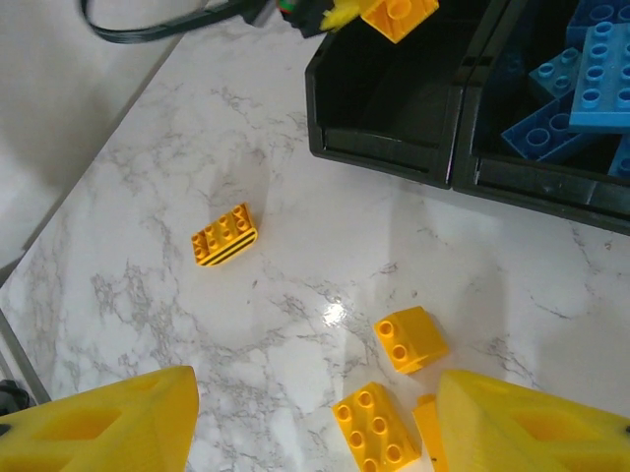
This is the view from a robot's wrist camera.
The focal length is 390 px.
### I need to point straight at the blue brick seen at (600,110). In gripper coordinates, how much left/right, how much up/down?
15.5 centimeters right; 4.8 centimeters up.

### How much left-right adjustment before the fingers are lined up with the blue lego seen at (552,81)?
15.5 centimeters right.

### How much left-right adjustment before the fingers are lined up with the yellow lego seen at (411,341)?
5.5 centimeters right.

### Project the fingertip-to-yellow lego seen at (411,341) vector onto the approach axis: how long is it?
11.1 centimeters.

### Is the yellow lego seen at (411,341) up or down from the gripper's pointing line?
Down.

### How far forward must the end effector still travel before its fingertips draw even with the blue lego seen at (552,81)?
20.7 centimeters.

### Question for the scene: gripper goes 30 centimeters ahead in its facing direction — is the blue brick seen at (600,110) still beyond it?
No.

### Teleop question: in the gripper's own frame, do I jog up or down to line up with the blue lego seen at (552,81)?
Up.

